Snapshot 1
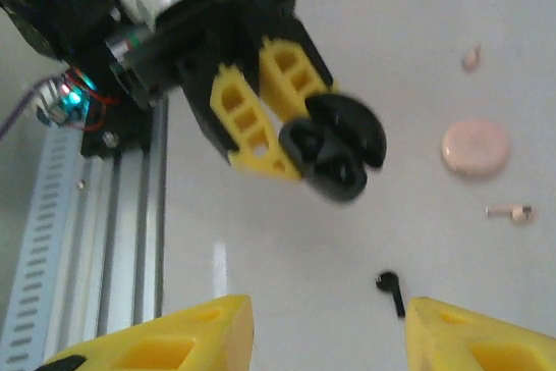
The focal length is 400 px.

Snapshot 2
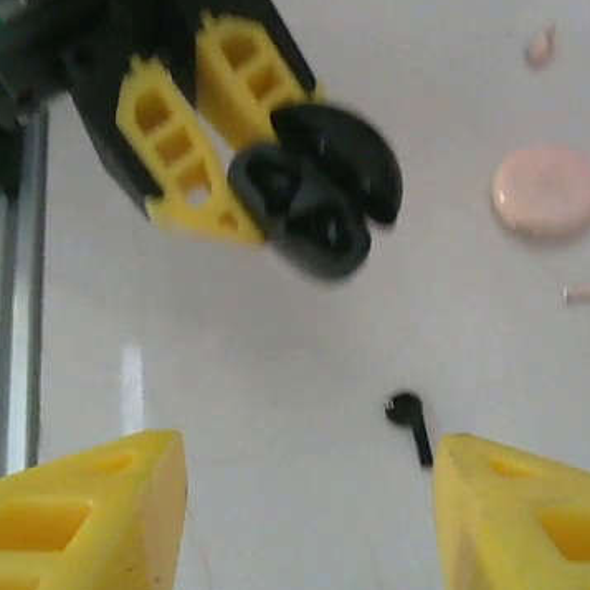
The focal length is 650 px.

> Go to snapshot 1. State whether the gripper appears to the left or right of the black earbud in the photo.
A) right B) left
B)
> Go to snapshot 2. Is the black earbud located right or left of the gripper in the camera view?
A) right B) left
A)
